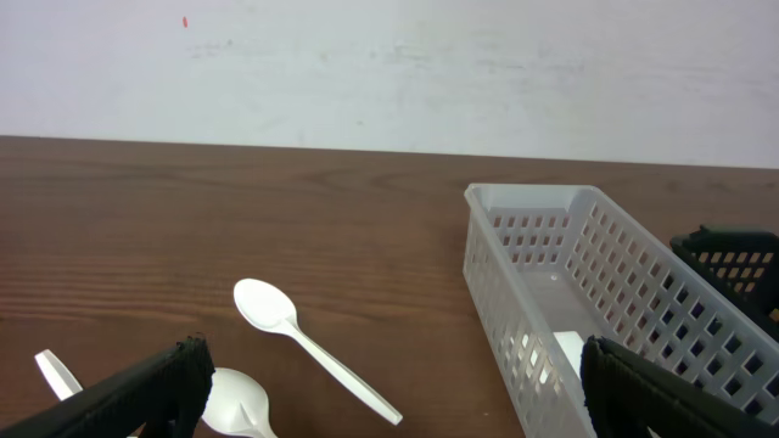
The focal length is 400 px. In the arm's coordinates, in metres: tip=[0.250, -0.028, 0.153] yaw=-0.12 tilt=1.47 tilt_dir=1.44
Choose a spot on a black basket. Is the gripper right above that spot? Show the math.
Black basket: pixel (732, 254)
Spot straight below the gripper: below the image
Error right in the image ≈ 0.303 m
Error up in the image ≈ 0.206 m
Image right, in the arm's axes = (cos(yaw), sin(yaw)) = (cos(-0.12), sin(-0.12)) = (0.993, -0.120)
Image up, in the arm's axes = (-sin(yaw), cos(yaw)) = (0.120, 0.993)
Move = error right × image right + error up × image up = 0.303 × (0.993, -0.120) + 0.206 × (0.120, 0.993) = (0.326, 0.168) m
New position = tip + move = (0.250, -0.028) + (0.326, 0.168) = (0.576, 0.140) m
Distance to move = √(0.326² + 0.168²) = 0.367 m
Lined up (within 0.02 m)? 0.367 ≥ 0.02, so no
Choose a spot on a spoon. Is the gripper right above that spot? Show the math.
Spoon: pixel (265, 308)
Spot straight below the gripper: below the image
Error right in the image ≈ -0.086 m
Error up in the image ≈ 0.166 m
Image right, in the arm's axes = (cos(yaw), sin(yaw)) = (cos(-0.12), sin(-0.12)) = (0.993, -0.120)
Image up, in the arm's axes = (-sin(yaw), cos(yaw)) = (0.120, 0.993)
Move = error right × image right + error up × image up = -0.086 × (0.993, -0.120) + 0.166 × (0.120, 0.993) = (-0.065, 0.175) m
New position = tip + move = (0.250, -0.028) + (-0.065, 0.175) = (0.185, 0.147) m
Distance to move = √((-0.065)² + 0.175²) = 0.187 m
Lined up (within 0.02 m)? 0.187 ≥ 0.02, so no
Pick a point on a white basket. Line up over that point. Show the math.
White basket: pixel (569, 269)
Spot straight below the gripper: below the image
Error right in the image ≈ 0.186 m
Error up in the image ≈ 0.236 m
Image right, in the arm's axes = (cos(yaw), sin(yaw)) = (cos(-0.12), sin(-0.12)) = (0.993, -0.120)
Image up, in the arm's axes = (-sin(yaw), cos(yaw)) = (0.120, 0.993)
Move = error right × image right + error up × image up = 0.186 × (0.993, -0.120) + 0.236 × (0.120, 0.993) = (0.213, 0.212) m
New position = tip + move = (0.250, -0.028) + (0.213, 0.212) = (0.463, 0.184) m
Distance to move = √(0.213² + 0.212²) = 0.301 m
Already lined up (within 0.02 m)? 0.301 ≥ 0.02, so no
